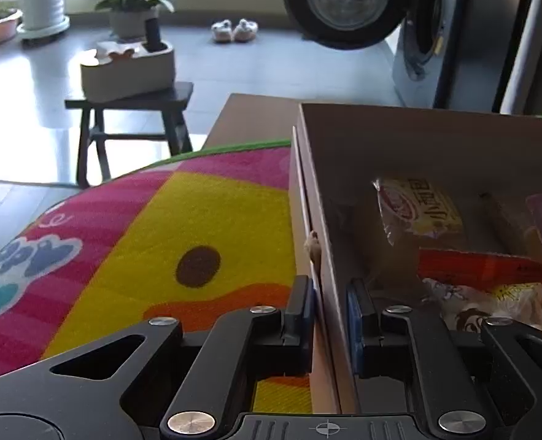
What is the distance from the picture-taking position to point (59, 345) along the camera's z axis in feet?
0.649

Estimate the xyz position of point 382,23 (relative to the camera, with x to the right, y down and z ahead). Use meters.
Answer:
(0.435, -0.788, 1.676)

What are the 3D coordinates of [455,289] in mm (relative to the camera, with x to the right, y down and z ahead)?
(75, 30, 177)

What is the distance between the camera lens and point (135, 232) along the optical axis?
0.262 metres

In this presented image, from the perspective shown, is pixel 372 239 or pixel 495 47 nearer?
pixel 372 239

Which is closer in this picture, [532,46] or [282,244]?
[282,244]

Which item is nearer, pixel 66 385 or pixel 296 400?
pixel 66 385

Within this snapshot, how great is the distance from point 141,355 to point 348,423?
1.53 inches

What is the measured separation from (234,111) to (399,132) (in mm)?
206

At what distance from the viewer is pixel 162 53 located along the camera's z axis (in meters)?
1.053

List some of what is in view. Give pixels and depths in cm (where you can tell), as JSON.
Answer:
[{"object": "washing machine", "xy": [423, 19], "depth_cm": 145.9}, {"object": "stool", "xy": [129, 118]}]

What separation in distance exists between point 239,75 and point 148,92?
85.6 centimetres

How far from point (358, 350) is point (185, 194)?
215mm

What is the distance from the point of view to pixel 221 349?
3.25 inches

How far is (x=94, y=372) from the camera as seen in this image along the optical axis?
78 mm

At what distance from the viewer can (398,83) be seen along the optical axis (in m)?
1.768

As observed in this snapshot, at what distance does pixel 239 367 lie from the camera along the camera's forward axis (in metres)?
0.077

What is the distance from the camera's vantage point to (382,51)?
215.5 cm
